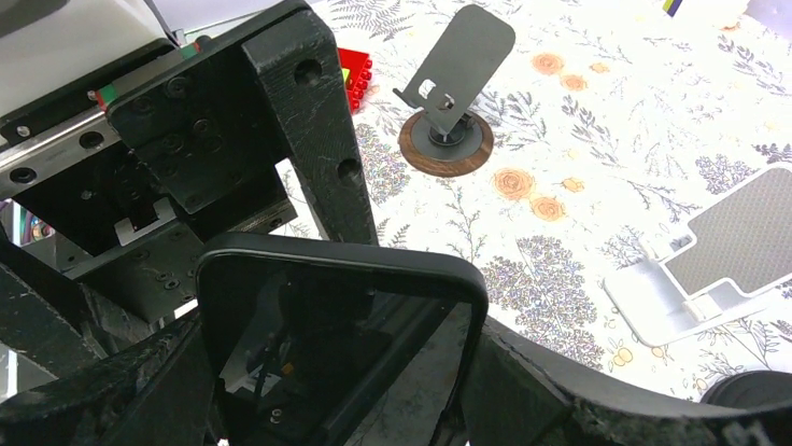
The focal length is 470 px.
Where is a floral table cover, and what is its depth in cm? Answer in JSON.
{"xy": [635, 103], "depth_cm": 48.0}
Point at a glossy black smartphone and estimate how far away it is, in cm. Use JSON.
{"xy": [343, 322], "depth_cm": 11.4}
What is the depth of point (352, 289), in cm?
10.7
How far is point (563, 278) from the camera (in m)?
0.39
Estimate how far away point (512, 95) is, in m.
0.50
